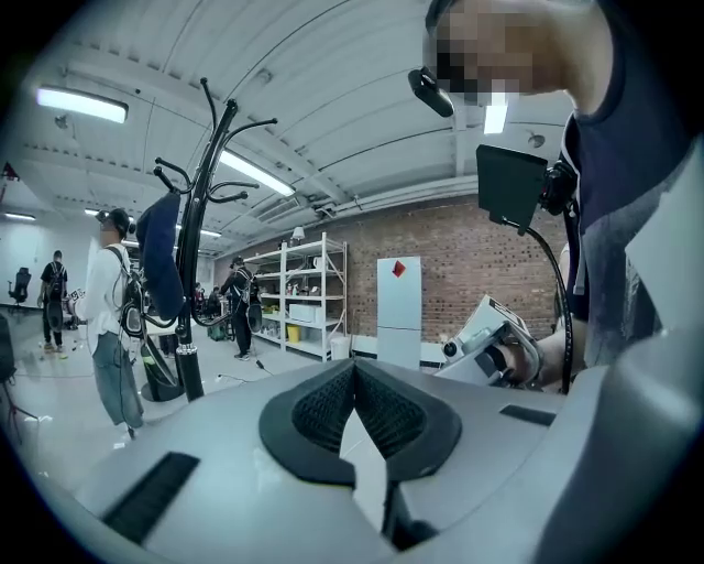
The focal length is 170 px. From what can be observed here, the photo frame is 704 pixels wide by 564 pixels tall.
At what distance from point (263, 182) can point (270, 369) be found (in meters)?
2.564

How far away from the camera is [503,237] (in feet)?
6.003

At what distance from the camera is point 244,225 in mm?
3694

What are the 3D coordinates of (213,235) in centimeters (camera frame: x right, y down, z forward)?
(-347.4, -110.5, 340.7)

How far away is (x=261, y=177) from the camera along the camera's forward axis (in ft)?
5.576

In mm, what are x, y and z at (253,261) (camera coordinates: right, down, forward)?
(-2344, -415, 3614)

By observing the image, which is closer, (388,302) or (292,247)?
(388,302)

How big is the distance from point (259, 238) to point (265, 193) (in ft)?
6.311

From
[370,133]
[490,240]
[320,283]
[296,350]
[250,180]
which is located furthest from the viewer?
[320,283]

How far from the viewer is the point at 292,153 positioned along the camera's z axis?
1759mm

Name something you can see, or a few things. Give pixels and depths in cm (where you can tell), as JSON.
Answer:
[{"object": "cap", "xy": [160, 257]}, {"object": "brick wall", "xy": [451, 277], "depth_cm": 219.4}]

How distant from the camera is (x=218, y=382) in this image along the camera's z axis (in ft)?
4.978

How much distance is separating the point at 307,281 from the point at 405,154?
2.870 m

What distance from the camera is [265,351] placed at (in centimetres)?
267.6

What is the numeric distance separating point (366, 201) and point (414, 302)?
1.682m

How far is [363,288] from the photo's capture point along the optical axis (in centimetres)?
286.3

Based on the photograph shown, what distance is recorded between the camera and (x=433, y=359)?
2214 millimetres

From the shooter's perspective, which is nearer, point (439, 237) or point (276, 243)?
point (439, 237)
